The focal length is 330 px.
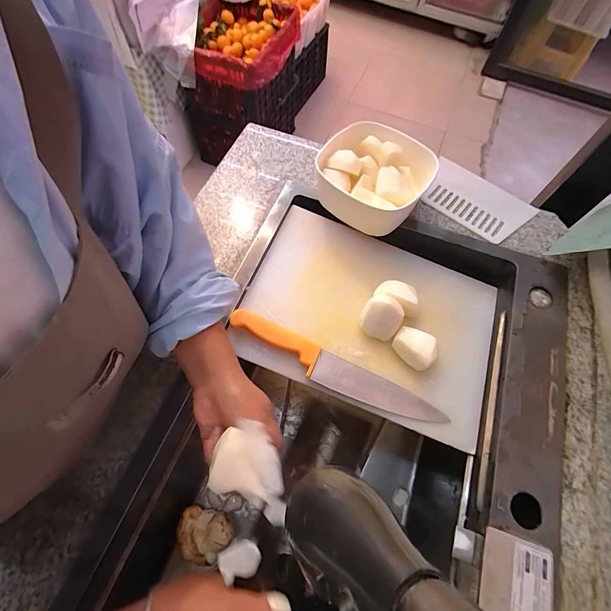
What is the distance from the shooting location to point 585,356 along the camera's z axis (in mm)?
425

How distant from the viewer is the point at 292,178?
1.795 ft

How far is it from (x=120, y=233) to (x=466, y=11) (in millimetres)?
1875

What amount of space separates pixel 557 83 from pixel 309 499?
2161 mm

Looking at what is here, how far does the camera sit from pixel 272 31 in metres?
1.187

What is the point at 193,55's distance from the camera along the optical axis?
1097 millimetres

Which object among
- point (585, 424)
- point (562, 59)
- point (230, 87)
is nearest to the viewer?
point (585, 424)

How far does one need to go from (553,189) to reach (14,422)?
706mm

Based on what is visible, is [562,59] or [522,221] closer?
[522,221]

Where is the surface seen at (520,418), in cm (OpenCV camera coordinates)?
(25.4, 13.4, 39.2)

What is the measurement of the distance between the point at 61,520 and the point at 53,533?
1.2 cm

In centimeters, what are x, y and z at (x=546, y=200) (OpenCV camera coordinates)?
(39.5, -17.2, 54.3)

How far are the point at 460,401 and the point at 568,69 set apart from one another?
1983 millimetres

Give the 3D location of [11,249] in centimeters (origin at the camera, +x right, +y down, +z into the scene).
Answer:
(-14.0, -2.7, 15.9)

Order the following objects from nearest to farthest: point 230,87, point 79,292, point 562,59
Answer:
point 79,292, point 230,87, point 562,59

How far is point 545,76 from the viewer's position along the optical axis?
1.589 meters

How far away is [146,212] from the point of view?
247 millimetres

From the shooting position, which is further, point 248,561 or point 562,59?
point 562,59

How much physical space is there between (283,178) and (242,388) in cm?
38.3

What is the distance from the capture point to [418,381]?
0.438 m

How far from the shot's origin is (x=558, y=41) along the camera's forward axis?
1417 millimetres

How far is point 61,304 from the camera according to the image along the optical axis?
182 mm

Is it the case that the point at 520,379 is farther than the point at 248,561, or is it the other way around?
the point at 520,379
